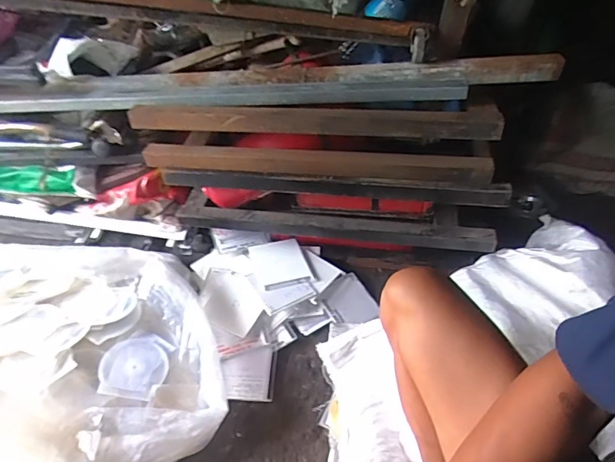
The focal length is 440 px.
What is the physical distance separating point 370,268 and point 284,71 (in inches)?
20.45

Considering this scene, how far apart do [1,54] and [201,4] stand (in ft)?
1.68

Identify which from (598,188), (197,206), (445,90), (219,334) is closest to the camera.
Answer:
(445,90)

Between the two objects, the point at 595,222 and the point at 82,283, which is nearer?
the point at 82,283

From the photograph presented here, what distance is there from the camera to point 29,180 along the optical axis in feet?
3.48

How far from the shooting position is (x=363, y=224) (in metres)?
0.96

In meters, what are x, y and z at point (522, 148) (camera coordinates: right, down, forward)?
(0.634, -0.243, 1.311)

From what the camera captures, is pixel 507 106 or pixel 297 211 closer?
pixel 297 211

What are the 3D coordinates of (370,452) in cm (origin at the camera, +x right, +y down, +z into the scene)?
(10.2, 36.1, 72.4)

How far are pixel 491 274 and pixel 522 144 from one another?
562mm

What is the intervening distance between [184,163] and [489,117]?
0.61 m

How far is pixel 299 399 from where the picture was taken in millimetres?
906

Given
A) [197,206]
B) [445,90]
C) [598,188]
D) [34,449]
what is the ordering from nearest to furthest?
1. [34,449]
2. [445,90]
3. [197,206]
4. [598,188]

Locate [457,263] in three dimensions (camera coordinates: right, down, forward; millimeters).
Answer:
(365, 78, 1081)

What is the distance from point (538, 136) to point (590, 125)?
17.1cm

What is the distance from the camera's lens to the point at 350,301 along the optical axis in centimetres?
104.7

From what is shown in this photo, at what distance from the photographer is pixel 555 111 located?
1279mm

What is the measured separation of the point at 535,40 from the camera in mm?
1171

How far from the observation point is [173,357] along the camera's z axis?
0.88 m

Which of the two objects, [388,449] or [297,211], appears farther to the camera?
[297,211]

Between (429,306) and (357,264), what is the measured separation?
1.875ft

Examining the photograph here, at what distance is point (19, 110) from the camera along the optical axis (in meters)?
0.97

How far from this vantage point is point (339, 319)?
101.6 cm
